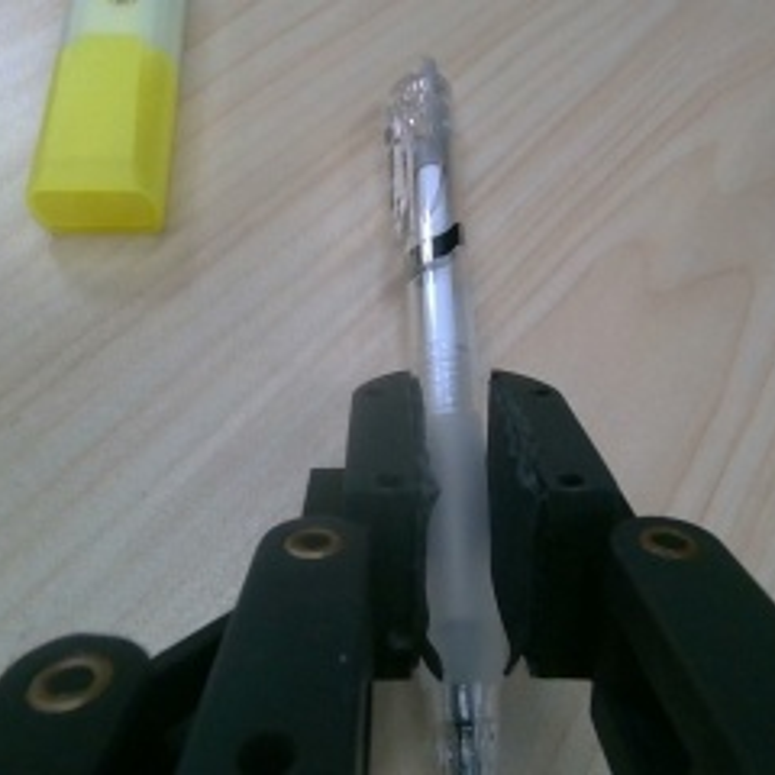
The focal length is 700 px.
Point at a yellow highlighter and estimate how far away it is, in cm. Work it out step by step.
Position in the image: (108, 111)
Endpoints: (46, 110), (175, 121)
Apparent size = √((175 − 46)² + (121 − 110)²) = 129 px
Actual size ≈ 2.4 cm
Depth = focal length × actual size ÷ apparent size = 700 × 2.4 ÷ 129 = 13.0 cm
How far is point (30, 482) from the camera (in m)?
0.11
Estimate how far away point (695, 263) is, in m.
0.15
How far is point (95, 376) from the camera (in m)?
0.12
